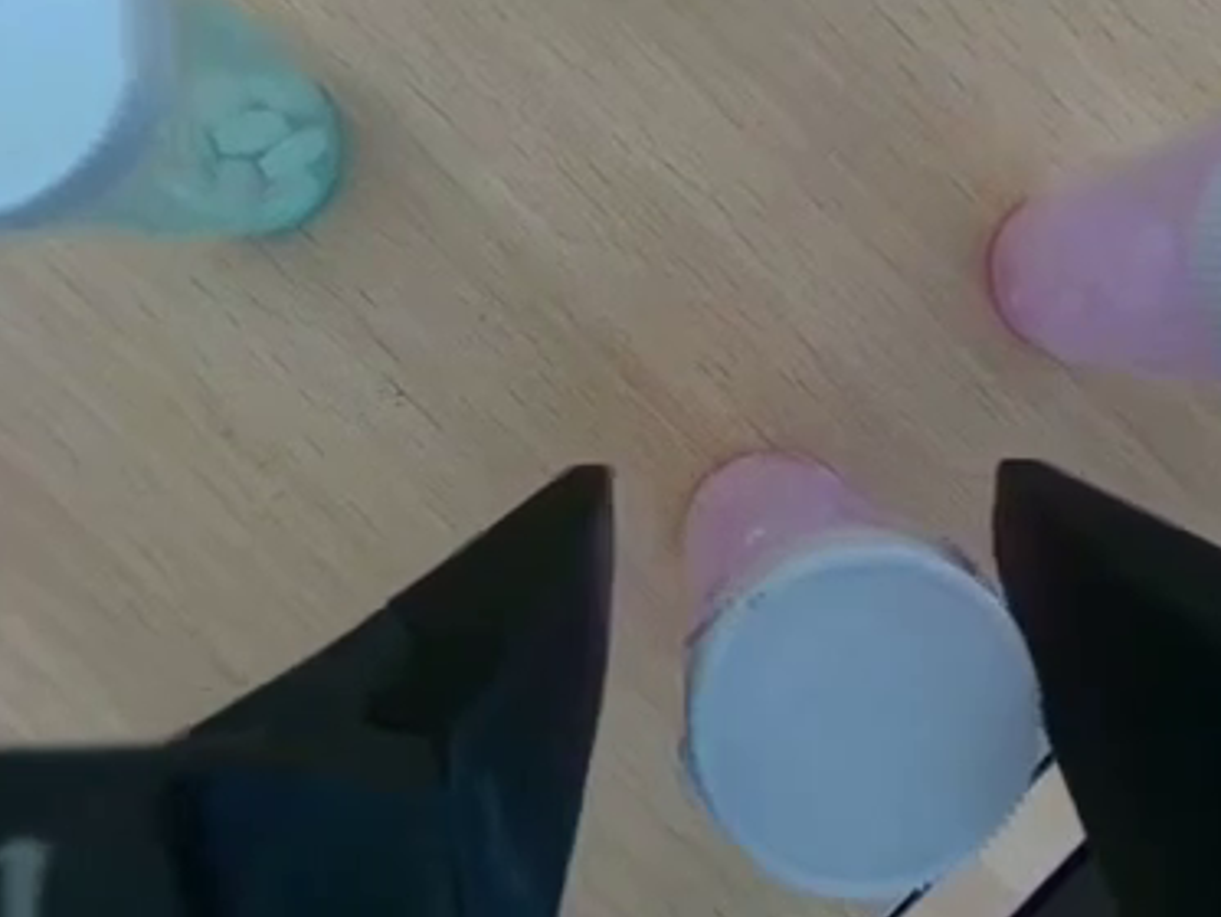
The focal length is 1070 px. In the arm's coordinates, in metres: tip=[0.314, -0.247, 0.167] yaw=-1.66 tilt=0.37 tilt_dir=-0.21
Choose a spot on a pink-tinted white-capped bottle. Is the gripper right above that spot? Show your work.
Pink-tinted white-capped bottle: at (852, 679)
Where the gripper would land: (818, 505)
Offset right in the picture ≈ -0.004 m
Offset up in the picture ≈ -0.005 m
Picture right, in the arm's axes = (cos(yaw), sin(yaw)) = (cos(-1.66), sin(-1.66)) = (-0.089, -0.996)
Picture up, in the arm's axes = (-sin(yaw), cos(yaw)) = (0.996, -0.089)
Move = offset right * picture right + offset up * picture up = -0.004 * (-0.089, -0.996) + (-0.005) * (0.996, -0.089) = (-0.005, 0.004) m
Goal = tip + move = (0.314, -0.247) + (-0.005, 0.004) = (0.309, -0.243) m
Length of the move = sqrt((-0.005)^2 + 0.004^2) = 0.006 m
Lined up (within 0.02 m)? 0.006 < 0.02, so yes
